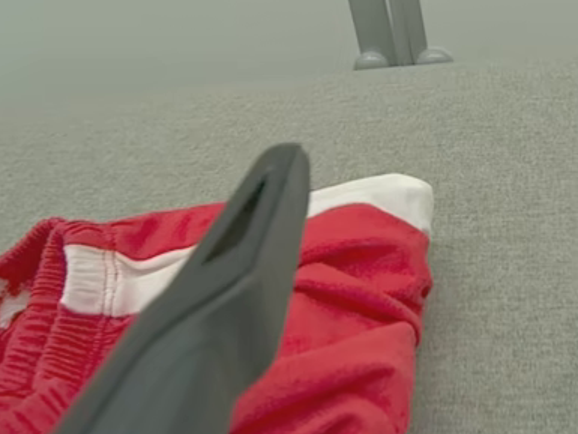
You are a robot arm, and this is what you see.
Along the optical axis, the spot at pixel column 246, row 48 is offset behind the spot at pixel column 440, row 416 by 0.579m.
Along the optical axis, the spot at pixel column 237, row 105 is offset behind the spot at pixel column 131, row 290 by 0.198m.
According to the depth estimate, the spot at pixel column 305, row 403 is 0.206m from the camera.
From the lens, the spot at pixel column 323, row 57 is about 0.800m away.
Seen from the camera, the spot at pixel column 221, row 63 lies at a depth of 0.839m.
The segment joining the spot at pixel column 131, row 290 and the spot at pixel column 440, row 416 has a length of 0.108m.
